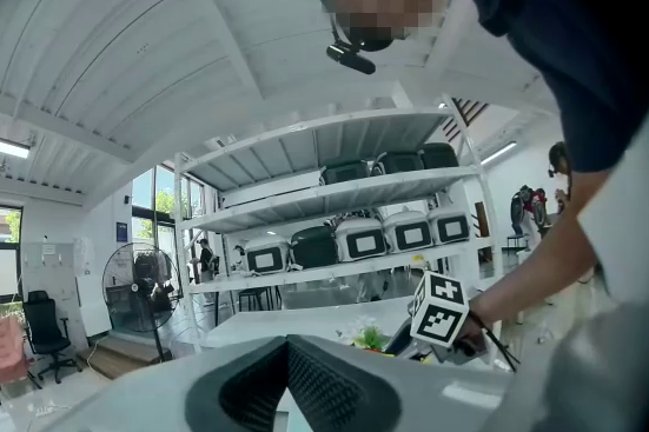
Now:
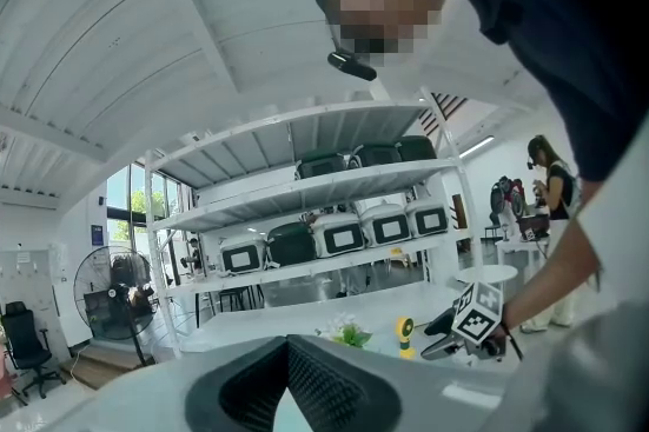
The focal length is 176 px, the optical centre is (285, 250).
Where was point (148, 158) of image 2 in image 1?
[178, 161]
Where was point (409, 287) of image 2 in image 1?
hidden
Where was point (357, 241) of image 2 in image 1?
[379, 247]
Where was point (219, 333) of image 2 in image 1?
[237, 331]
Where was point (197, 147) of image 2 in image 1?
[225, 152]
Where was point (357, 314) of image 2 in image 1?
[378, 318]
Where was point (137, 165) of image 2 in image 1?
[163, 167]
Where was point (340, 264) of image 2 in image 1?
[362, 268]
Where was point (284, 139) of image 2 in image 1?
[309, 145]
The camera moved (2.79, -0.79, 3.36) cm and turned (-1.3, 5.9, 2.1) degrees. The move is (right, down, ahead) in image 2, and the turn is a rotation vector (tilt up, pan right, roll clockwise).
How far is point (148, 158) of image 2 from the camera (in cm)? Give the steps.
Same point in image 1: (178, 161)
Lens distortion: too large to triangulate
Depth by eye ≈ 94.6 cm
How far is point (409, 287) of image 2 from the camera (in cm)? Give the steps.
Same point in image 1: hidden, so can't triangulate
Depth by eye ≈ 127.8 cm
